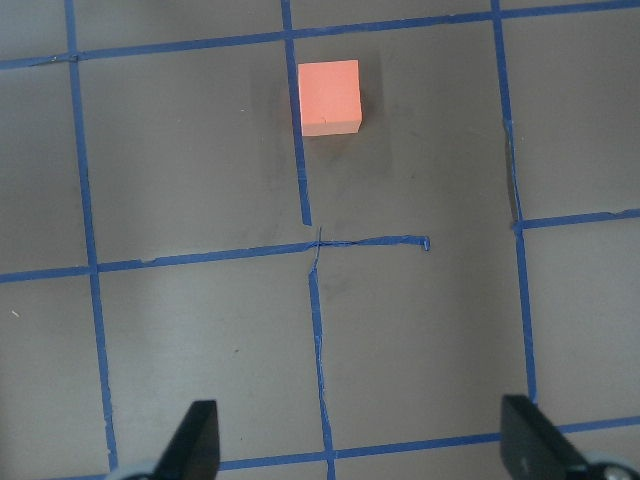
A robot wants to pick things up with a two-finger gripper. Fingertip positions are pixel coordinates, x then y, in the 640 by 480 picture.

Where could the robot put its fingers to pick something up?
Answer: [[290, 103], [367, 98]]

